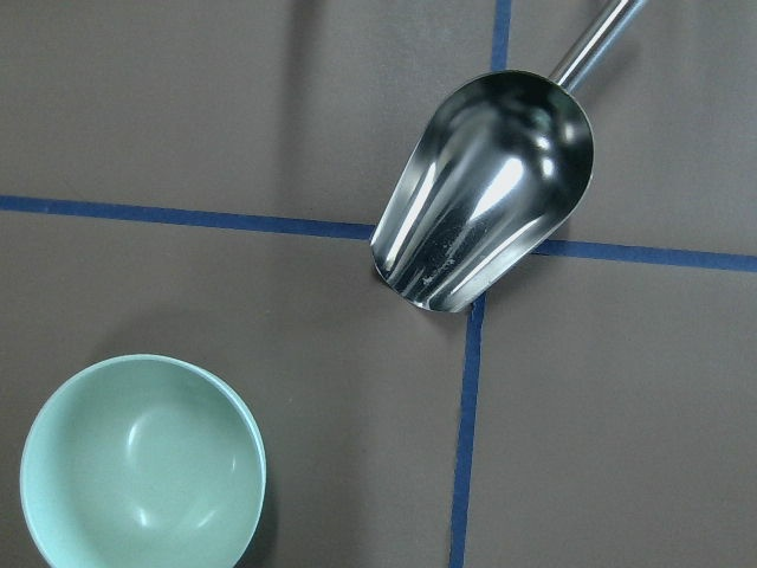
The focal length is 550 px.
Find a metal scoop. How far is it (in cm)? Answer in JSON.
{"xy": [485, 189], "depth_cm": 32.4}
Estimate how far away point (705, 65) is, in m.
0.34
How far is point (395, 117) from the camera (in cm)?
35.5
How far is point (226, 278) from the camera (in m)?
0.36
